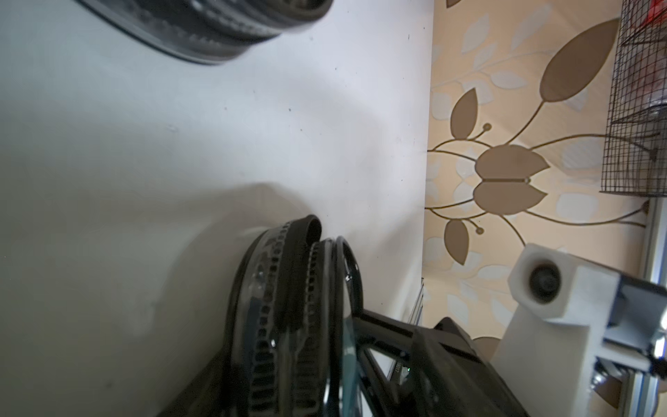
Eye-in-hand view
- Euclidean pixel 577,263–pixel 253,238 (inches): 5.9
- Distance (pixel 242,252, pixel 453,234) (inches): 24.2
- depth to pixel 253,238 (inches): 3.6
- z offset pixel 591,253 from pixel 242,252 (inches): 15.2
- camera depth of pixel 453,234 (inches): 23.4
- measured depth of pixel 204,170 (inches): 2.9
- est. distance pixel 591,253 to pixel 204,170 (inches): 27.8
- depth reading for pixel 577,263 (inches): 4.4
